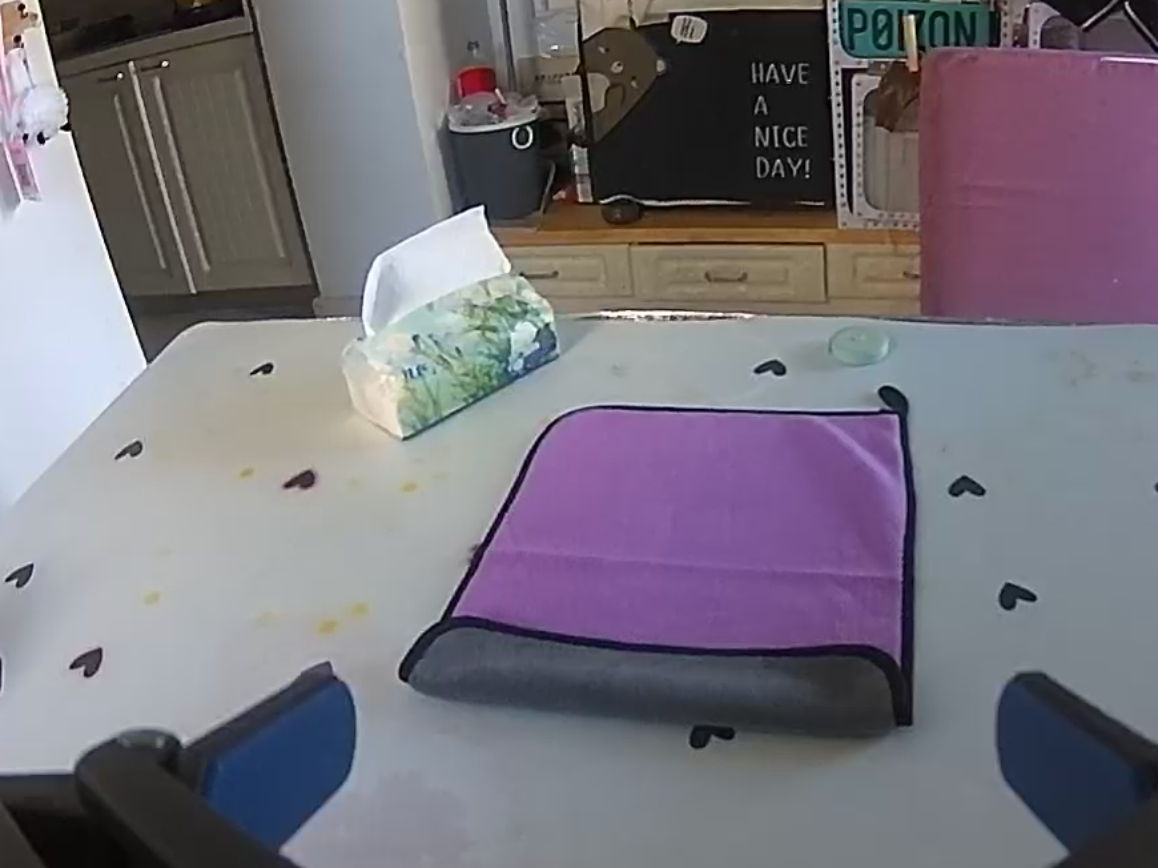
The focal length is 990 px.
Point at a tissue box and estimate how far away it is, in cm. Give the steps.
Location: (451, 350)
Opposite edges: (353, 403), (547, 303)
Apparent size = sqrt((547 - 353)^2 + (403 - 303)^2) = 218 px
Real size: about 19.0 cm
Distance = focal length * real size / apparent size = 990 * 19.0 / 218 = 86.3 cm
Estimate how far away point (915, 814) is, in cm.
47.4
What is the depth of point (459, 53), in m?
2.50
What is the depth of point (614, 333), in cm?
92.9
